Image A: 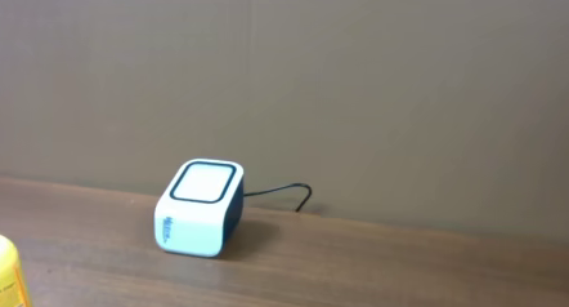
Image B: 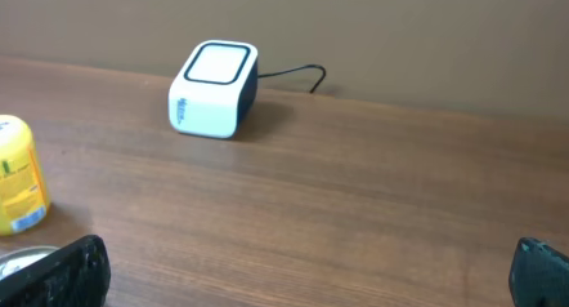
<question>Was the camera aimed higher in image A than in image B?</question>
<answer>yes</answer>
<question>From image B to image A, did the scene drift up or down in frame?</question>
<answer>down</answer>
